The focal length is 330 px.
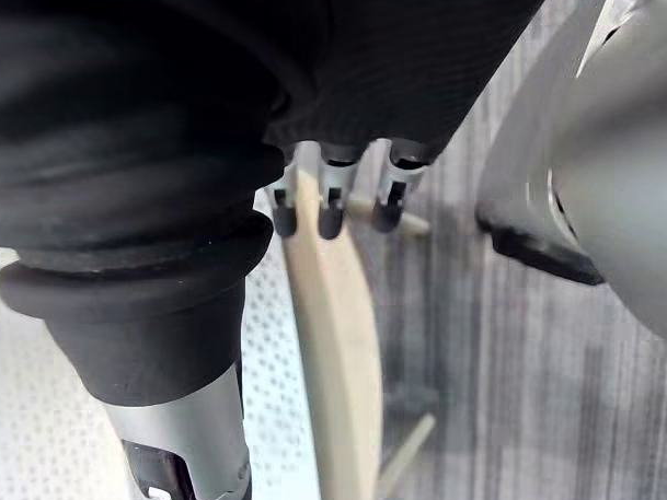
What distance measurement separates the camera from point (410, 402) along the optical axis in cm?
67.1

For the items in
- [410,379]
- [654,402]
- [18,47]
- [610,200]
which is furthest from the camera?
[410,379]

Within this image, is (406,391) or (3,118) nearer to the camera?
(3,118)

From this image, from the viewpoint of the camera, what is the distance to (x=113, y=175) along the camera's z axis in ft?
0.14

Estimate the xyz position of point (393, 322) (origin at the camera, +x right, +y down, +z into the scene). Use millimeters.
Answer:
(124, 150, 681)

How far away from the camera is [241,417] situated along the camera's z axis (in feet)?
0.26

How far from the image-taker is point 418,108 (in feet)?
0.28

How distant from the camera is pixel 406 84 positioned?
74 millimetres

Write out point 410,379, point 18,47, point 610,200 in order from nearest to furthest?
1. point 18,47
2. point 610,200
3. point 410,379

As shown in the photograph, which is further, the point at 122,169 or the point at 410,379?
the point at 410,379

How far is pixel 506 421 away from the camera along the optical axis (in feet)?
1.93

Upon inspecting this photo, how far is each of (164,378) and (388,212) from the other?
5.25 inches

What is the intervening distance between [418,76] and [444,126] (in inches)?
1.33

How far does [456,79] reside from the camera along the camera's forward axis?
0.08 meters

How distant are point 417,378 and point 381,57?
686mm

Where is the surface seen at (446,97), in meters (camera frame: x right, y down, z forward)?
(0.028, -0.038, 0.085)

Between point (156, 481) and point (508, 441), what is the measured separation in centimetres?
69.6

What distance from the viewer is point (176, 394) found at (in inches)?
2.34

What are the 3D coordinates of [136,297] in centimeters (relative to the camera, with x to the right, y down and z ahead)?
(-3.1, 0.7, 5.1)

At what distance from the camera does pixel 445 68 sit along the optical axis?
7.2 cm

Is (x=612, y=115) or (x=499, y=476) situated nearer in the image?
(x=612, y=115)

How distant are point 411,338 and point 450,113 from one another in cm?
62.2

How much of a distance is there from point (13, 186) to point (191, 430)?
5.1cm
